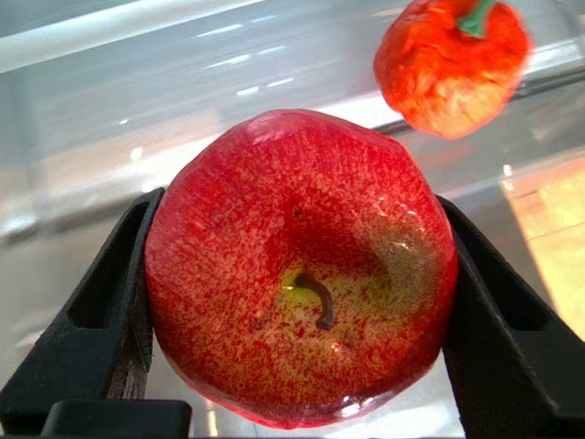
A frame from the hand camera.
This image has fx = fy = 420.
Has the surface at (x=490, y=28) got more than 100 millimeters of space between it and the camera?
(A) No (B) Yes
B
Taking depth into account, what's the distance between the surface at (x=454, y=39) and the surface at (x=485, y=72)?
(A) 22 millimeters (B) 34 millimeters
A
Determine the distance from the surface at (x=490, y=28) to the surface at (x=425, y=40).
(A) 33 millimeters (B) 50 millimeters
A
In this photo, does the surface at (x=485, y=72) lie less than 300 millimeters from the point the shot was taken from?
(A) No (B) Yes
B
If I'm looking through this camera, how far away is the surface at (x=454, y=39)?
(A) 212 millimeters (B) 119 millimeters
A
Checking: how far is the surface at (x=425, y=40) from my camera right now?
(A) 378 millimeters (B) 212 millimeters
B
